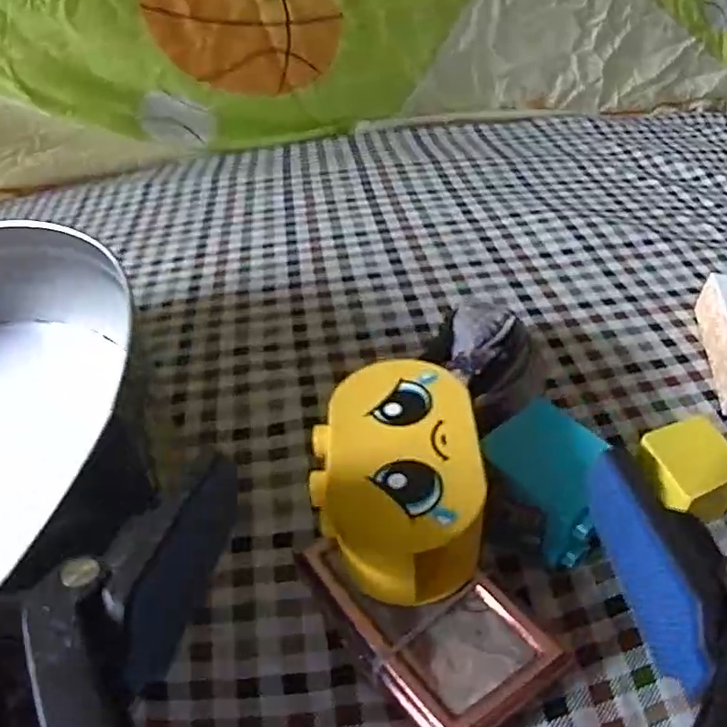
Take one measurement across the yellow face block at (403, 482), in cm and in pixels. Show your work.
Actual size ≈ 4.1 cm
Edge pixels: (310, 499), (482, 468)
Size in pixels = √((482 − 310)² + (499 − 468)²) = 175 px
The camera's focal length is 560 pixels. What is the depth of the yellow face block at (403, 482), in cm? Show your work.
Distance = focal length × actual size ÷ size in pixels = 560 × 4.1 ÷ 175 = 13.1 cm
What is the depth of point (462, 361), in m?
0.186
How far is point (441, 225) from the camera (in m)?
0.334
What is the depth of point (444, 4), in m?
0.408
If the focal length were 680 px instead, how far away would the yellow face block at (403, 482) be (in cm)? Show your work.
Distance = focal length × actual size ÷ size in pixels = 680 × 4.1 ÷ 175 = 15.9 cm
